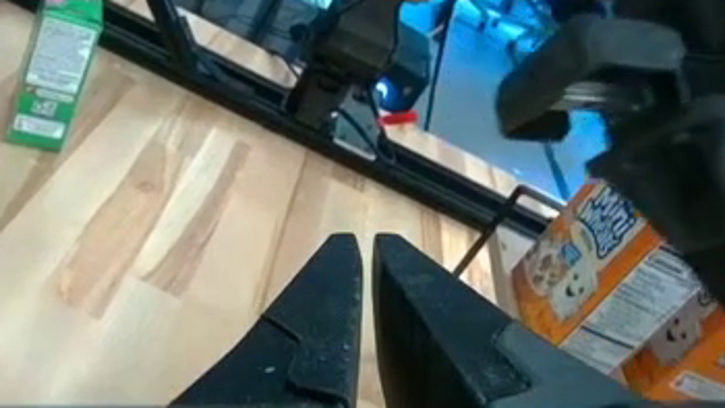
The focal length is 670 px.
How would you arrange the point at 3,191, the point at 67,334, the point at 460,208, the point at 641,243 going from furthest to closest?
the point at 460,208, the point at 3,191, the point at 67,334, the point at 641,243

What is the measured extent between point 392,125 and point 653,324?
560 millimetres

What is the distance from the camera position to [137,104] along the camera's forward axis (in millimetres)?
632

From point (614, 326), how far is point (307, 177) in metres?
0.391

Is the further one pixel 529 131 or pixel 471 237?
pixel 471 237

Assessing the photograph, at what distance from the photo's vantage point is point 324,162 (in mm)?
724

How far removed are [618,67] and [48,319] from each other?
0.361 meters

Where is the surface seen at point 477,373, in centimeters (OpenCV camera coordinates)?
(1.1, 1.6, 6.6)

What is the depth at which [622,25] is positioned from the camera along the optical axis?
19.6cm

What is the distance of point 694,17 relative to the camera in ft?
0.777

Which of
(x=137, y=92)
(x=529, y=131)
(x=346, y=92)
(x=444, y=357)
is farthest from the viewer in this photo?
(x=346, y=92)

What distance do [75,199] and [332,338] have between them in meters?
0.475

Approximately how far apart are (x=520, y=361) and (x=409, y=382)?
19mm

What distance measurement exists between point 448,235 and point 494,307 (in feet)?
2.166

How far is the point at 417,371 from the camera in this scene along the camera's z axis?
3.12 inches

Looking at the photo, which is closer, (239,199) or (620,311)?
(620,311)

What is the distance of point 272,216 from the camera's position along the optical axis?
0.607 m

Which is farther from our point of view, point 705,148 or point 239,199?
point 239,199

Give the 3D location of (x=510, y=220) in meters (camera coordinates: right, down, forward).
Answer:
(0.175, 0.018, 0.822)

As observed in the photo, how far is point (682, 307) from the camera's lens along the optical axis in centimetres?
37.9

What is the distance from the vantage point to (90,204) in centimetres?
50.2

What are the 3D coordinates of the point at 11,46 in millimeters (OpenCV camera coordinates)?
(-332, -148, 604)

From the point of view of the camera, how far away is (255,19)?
2635 mm
